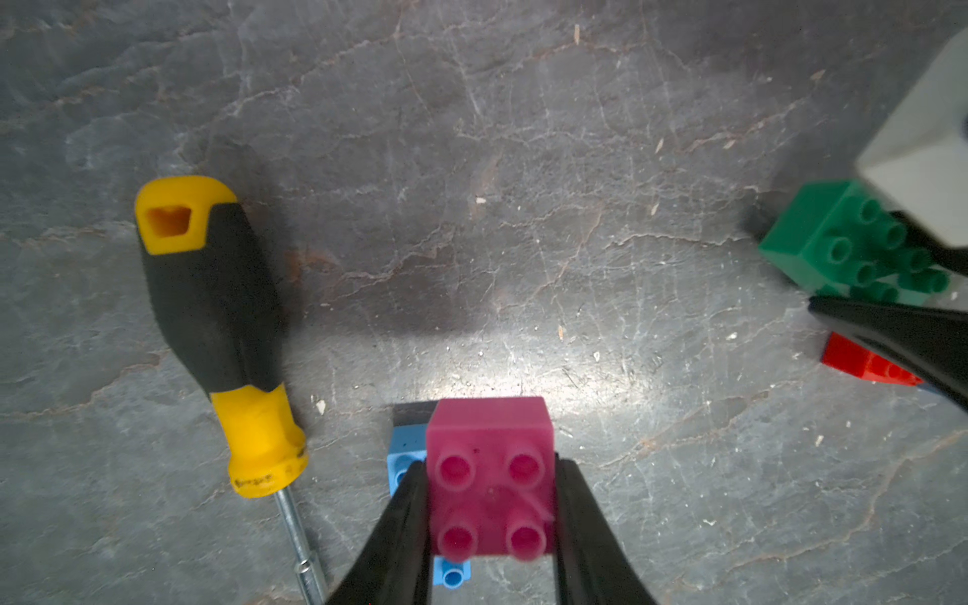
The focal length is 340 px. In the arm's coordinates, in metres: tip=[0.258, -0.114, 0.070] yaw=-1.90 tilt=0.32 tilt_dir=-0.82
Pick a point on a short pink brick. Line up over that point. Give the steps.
Short pink brick: at (490, 472)
Going straight down, the gripper lands at: (488, 486)
Gap right in the picture ≈ -0.001 m
Gap up in the picture ≈ 0.012 m
Picture right, in the arm's axes = (cos(yaw), sin(yaw)) = (cos(-1.90), sin(-1.90)) = (-0.323, -0.946)
Picture up, in the arm's axes = (-sin(yaw), cos(yaw)) = (0.946, -0.323)
Move = gap right × picture right + gap up × picture up = -0.001 × (-0.323, -0.946) + 0.012 × (0.946, -0.323) = (0.012, -0.003) m
Goal = tip + move = (0.258, -0.114) + (0.012, -0.003) = (0.270, -0.117) m
Length of the move = √(0.012² + (-0.003)²) = 0.012 m
Lined up before the move (within 0.02 m)? 0.012 < 0.02, so yes
